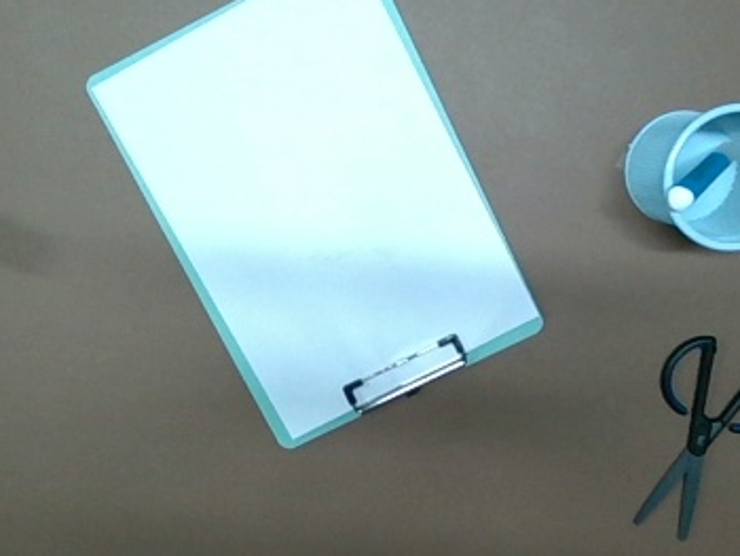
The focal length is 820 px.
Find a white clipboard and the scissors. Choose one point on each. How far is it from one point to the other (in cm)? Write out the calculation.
White clipboard: pixel (284, 136), depth ≈ 58.8 cm
Scissors: pixel (703, 430), depth ≈ 62.6 cm
Offset across the image ≈ 38.3 cm
Depth offset = 62.6 − 58.8 = 3.8 cm
Distance = √(offset across the image² + depth offset²) = √(38.3² + 3.8²) = 38.5 cm
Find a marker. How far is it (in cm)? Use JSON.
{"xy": [688, 189], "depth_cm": 49.6}
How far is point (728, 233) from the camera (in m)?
0.531
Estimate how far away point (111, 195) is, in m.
0.598
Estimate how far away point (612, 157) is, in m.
0.592
